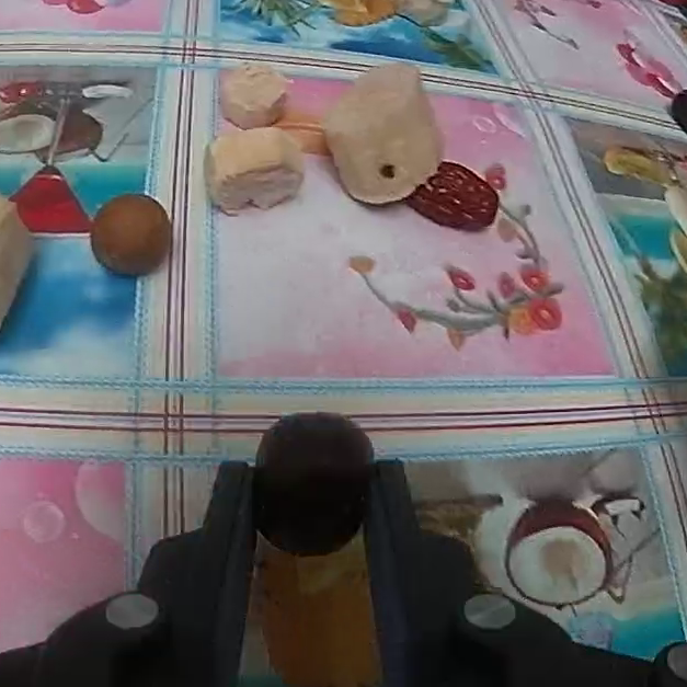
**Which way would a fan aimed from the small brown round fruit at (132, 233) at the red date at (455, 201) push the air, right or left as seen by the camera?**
right

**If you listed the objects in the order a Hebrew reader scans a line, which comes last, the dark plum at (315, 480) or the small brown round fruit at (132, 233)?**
the small brown round fruit

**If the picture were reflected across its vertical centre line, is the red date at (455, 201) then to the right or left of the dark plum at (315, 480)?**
left

